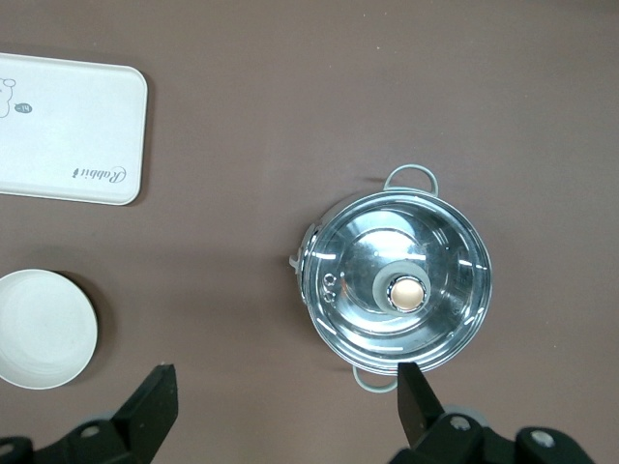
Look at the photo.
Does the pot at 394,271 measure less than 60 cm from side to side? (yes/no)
yes
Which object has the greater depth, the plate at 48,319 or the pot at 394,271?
the plate
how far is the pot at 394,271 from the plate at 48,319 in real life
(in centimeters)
57.3 cm
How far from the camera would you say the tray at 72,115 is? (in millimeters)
598 mm
